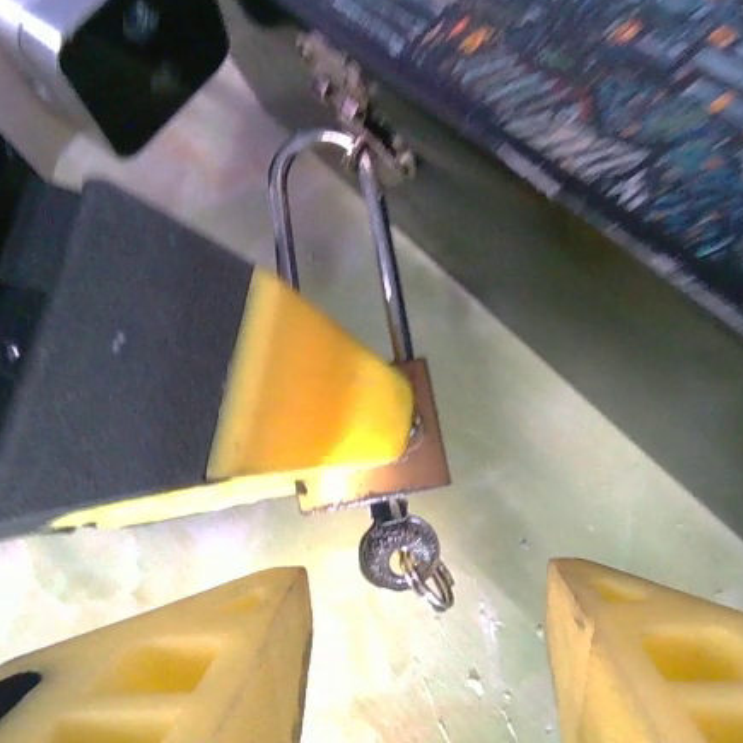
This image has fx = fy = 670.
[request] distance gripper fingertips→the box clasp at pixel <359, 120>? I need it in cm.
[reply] 8.6 cm
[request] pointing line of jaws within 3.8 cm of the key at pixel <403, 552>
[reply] Yes
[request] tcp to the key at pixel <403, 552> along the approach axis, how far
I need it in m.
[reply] 0.029 m
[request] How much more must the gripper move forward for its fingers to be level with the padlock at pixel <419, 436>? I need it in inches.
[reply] 1.5 in
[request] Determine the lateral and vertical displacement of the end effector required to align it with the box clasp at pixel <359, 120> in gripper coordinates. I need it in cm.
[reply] Left 1.2 cm; up 5.6 cm
